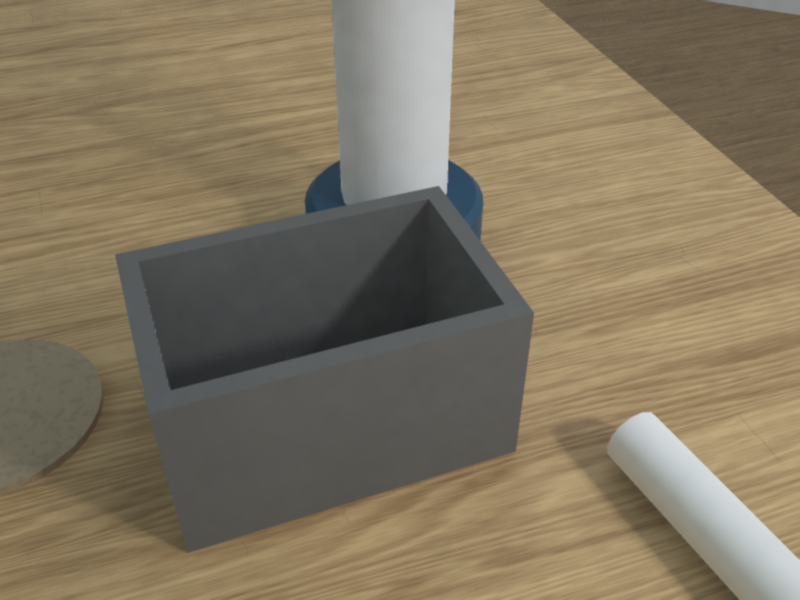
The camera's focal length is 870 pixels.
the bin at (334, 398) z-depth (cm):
30.4
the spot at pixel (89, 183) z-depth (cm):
52.2
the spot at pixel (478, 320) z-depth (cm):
31.1
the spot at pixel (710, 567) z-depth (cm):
31.4
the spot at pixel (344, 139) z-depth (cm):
41.7
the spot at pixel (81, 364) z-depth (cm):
39.9
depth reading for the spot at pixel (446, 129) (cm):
42.0
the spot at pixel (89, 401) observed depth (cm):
38.1
